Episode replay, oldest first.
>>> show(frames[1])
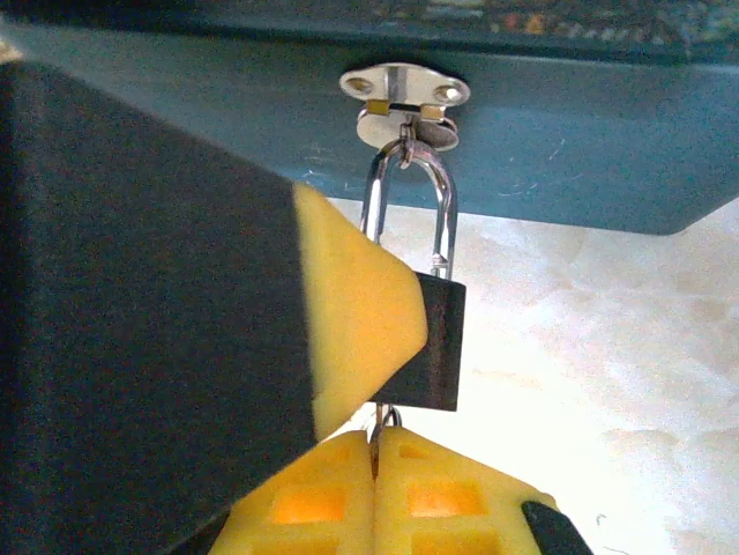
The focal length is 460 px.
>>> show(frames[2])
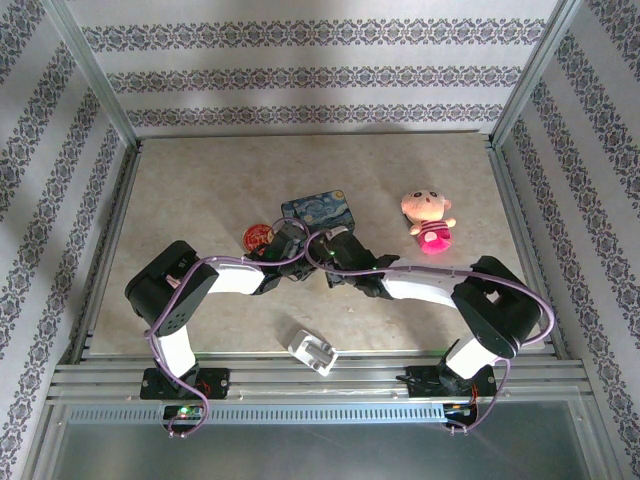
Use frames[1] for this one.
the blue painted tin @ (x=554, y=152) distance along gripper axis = 0.030 meters
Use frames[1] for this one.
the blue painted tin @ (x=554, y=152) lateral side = right
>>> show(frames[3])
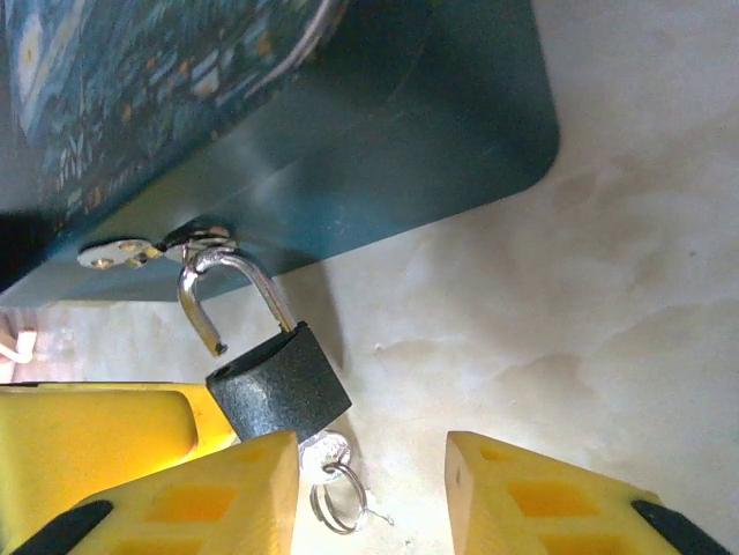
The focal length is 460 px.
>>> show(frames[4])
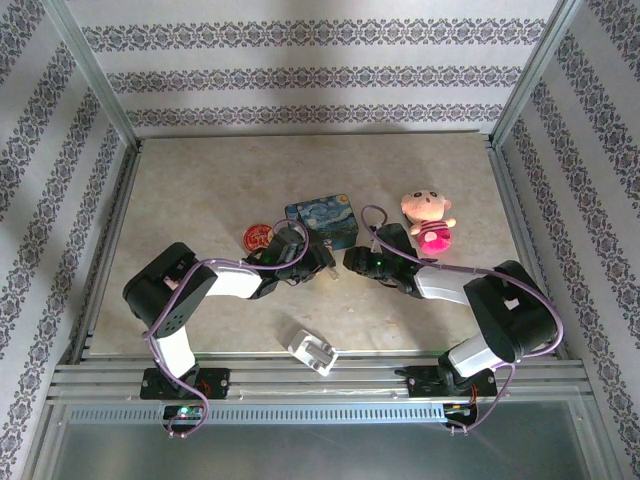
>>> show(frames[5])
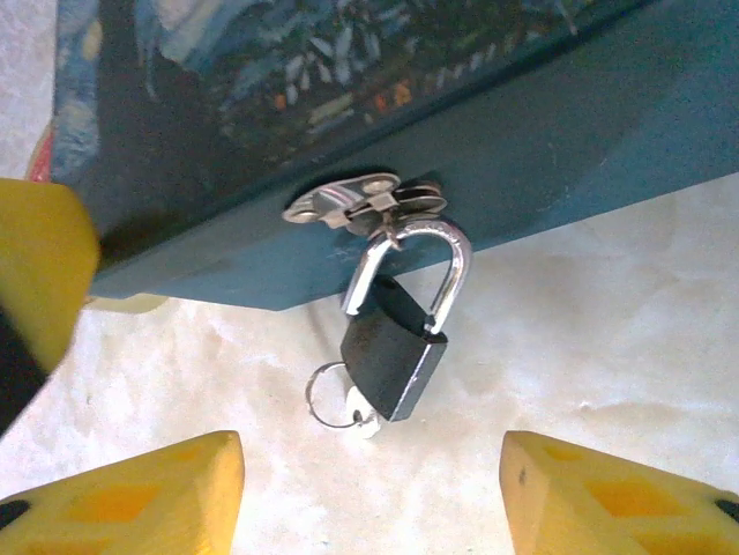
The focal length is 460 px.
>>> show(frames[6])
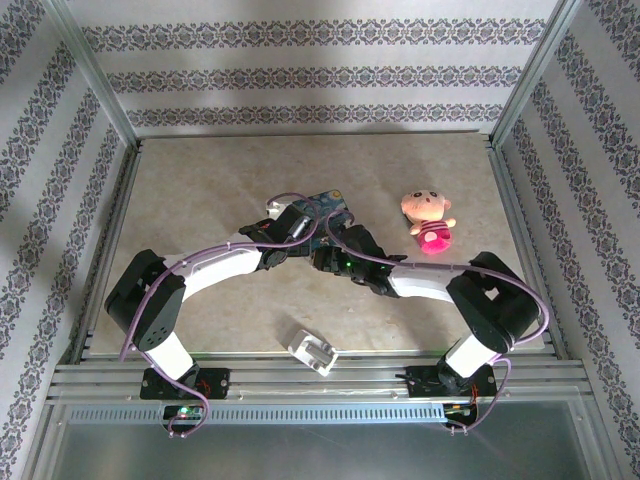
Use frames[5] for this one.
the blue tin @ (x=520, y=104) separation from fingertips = 0.070 meters
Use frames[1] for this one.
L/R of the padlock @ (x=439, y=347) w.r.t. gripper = right
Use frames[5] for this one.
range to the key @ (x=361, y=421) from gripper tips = 0.052 meters
